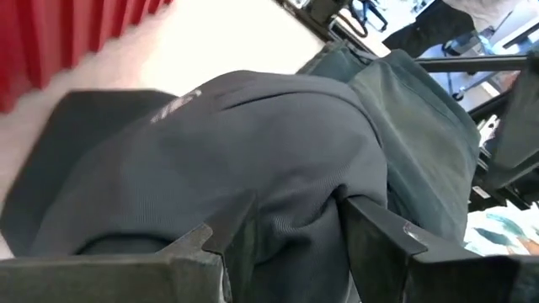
In 3D, how far are the fingertips from the cloth seen at <425, 126>? Give it in inches.
13.8

